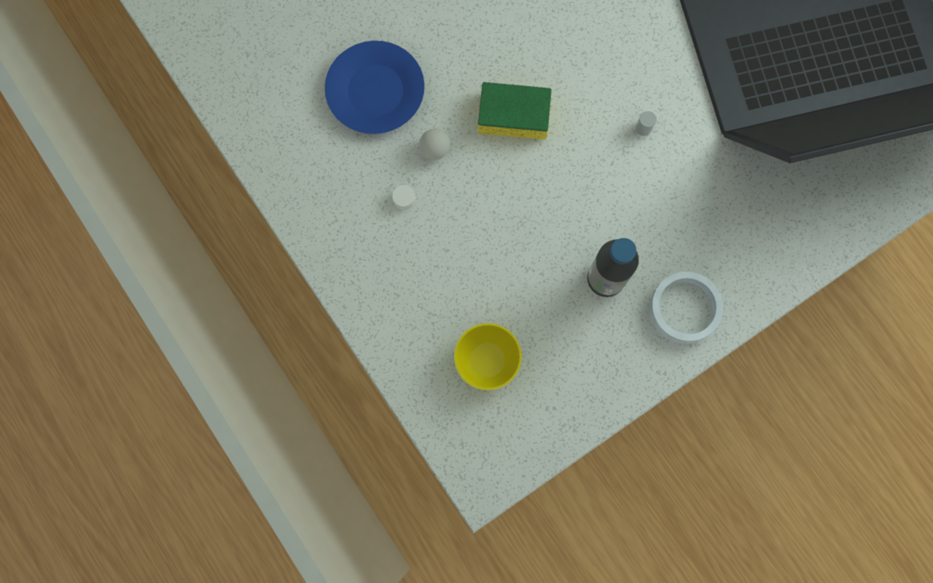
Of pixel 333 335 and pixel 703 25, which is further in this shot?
pixel 333 335

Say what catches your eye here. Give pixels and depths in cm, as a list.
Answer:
- cap (404, 197): 133.0 cm
- plate (374, 87): 137.8 cm

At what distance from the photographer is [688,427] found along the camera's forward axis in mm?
2105

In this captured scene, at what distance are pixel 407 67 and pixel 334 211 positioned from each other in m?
0.232

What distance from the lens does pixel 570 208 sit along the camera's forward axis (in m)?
1.344

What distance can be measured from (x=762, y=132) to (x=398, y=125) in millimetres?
494

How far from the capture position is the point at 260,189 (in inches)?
53.22

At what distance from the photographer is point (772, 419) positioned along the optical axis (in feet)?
6.913

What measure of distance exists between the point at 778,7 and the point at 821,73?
11.5 centimetres

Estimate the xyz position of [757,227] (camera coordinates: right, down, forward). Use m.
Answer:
(0.401, -0.088, 1.337)

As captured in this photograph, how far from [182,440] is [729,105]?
4.481 ft

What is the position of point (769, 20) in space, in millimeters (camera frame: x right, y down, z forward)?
(433, -387, 1388)

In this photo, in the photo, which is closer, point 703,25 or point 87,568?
point 703,25

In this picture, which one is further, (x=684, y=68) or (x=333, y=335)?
(x=333, y=335)

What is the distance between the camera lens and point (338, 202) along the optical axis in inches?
53.04

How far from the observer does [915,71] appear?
1371 millimetres

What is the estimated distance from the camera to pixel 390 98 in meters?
1.374

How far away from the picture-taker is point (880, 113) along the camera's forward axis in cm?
126.0
